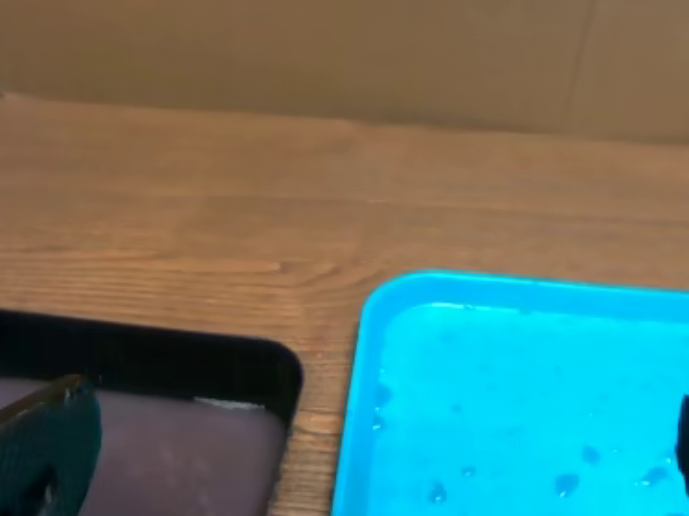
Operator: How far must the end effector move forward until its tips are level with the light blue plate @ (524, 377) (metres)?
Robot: To be level with the light blue plate @ (524, 377), the gripper must still advance 0.177m.
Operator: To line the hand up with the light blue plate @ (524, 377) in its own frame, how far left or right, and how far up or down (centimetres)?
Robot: The in-plane displacement from the gripper axis to the light blue plate @ (524, 377) amounts to 7.4cm right and 15.7cm down.
